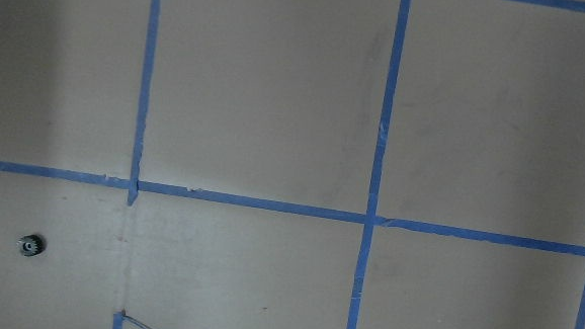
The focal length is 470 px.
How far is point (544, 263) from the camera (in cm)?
49.2
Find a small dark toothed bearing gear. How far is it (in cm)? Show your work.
Pixel: (32, 245)
Opposite edges: (20, 248), (43, 242)
Apparent span = √((43 - 20)² + (248 - 242)²) = 24 px
Physical span ≈ 2.4 cm
Depth = focal length × physical span / apparent span = 470 × 2.4 / 24 = 47.0 cm
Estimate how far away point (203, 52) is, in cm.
47.2
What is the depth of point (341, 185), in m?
0.485
